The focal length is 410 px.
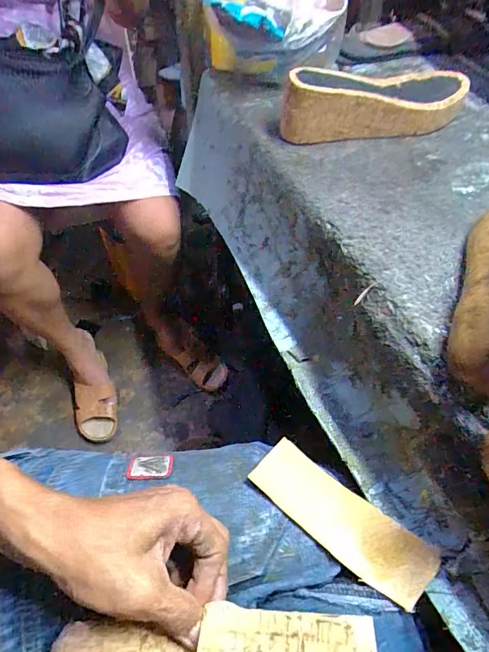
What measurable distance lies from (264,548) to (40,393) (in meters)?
0.876

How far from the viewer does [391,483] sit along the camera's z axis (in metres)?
0.357

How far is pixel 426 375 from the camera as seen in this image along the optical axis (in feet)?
0.984

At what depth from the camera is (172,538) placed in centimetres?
26.8

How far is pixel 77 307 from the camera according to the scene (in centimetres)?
119.4

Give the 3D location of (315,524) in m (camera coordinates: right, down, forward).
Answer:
(0.059, 0.165, 0.337)

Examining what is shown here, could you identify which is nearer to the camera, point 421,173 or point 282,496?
point 282,496

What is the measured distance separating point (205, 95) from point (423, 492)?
622 mm

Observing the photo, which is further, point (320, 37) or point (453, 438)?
point (320, 37)

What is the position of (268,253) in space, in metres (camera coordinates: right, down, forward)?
(0.029, -0.088, 0.495)

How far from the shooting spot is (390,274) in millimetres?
344

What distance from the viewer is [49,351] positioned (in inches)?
43.24

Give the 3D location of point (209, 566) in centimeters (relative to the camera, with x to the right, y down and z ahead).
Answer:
(-2.4, 16.7, 28.2)

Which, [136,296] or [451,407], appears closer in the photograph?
[451,407]

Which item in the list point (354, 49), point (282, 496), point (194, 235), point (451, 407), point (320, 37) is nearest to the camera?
point (451, 407)

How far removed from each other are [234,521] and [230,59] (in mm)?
534

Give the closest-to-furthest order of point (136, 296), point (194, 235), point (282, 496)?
point (282, 496), point (194, 235), point (136, 296)

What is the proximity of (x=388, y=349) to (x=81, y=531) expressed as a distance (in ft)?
0.829

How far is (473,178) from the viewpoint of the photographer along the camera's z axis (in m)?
0.420

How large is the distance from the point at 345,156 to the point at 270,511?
0.364 meters

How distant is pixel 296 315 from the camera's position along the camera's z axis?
0.457 meters

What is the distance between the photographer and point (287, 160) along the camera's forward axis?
1.543 ft

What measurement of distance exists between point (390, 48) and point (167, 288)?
79.9cm
